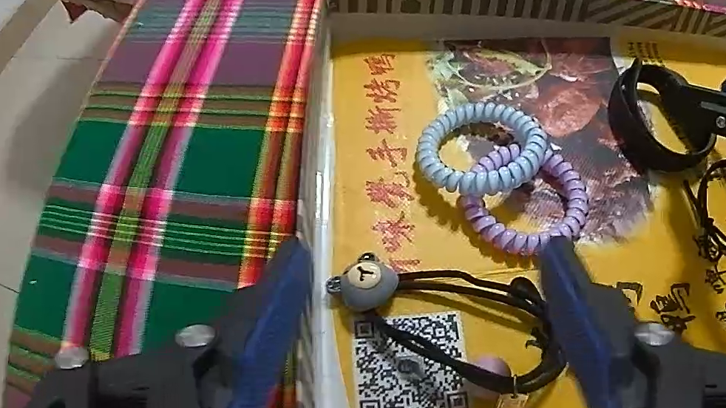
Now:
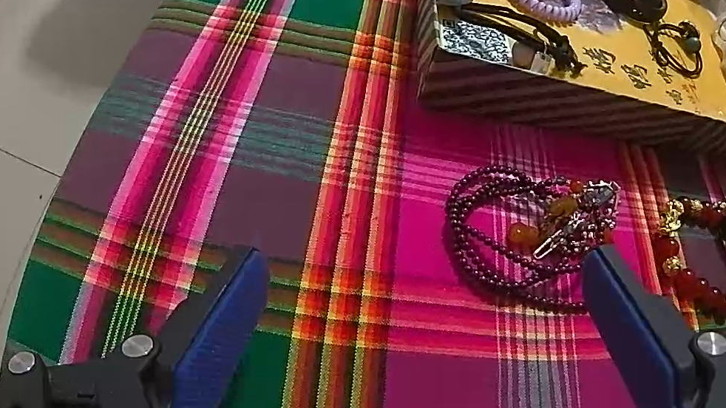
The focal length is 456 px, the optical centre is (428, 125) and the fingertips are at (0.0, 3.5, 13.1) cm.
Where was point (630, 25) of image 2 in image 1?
[665, 190]
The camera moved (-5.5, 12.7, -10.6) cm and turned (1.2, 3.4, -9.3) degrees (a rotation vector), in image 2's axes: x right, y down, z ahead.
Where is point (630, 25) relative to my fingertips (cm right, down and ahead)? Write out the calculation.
Same point in image 1: (665, 190)
Lens distortion: too large to triangulate
Depth by eye: about 30.9 cm
Right of the camera: about 15.1 cm
Down from the camera: about -7.4 cm
From the fingertips = (right, down, depth) - fingertips = (15.1, -7.4, 30.9) - (0.0, 3.5, 13.1) = (15.1, -10.9, 17.8) cm
Is that point where the fingertips would close? no
